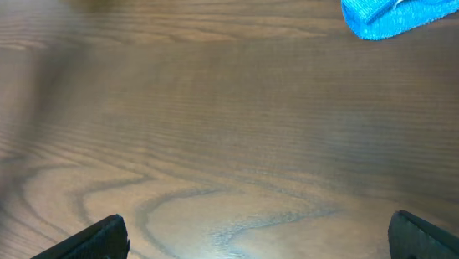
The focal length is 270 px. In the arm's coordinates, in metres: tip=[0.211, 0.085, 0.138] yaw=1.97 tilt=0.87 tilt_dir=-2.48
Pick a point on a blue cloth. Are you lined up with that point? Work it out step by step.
Blue cloth: pixel (380, 17)
Where the gripper would land, going straight down: (305, 243)
Error right in the image ≈ 0.089 m
Error up in the image ≈ 0.203 m
Image right, in the arm's axes = (cos(yaw), sin(yaw)) = (cos(1.97), sin(1.97)) = (-0.389, 0.921)
Image up, in the arm's axes = (-sin(yaw), cos(yaw)) = (-0.921, -0.389)
Move = error right · image right + error up · image up = 0.089 · (-0.389, 0.921) + 0.203 · (-0.921, -0.389) = (-0.222, 0.003) m
Target = tip + move = (0.211, 0.085) + (-0.222, 0.003) = (-0.011, 0.088) m
Length of the move = √((-0.222)² + 0.003²) = 0.222 m
Lined up (within 0.02 m)? 0.222 ≥ 0.02, so no
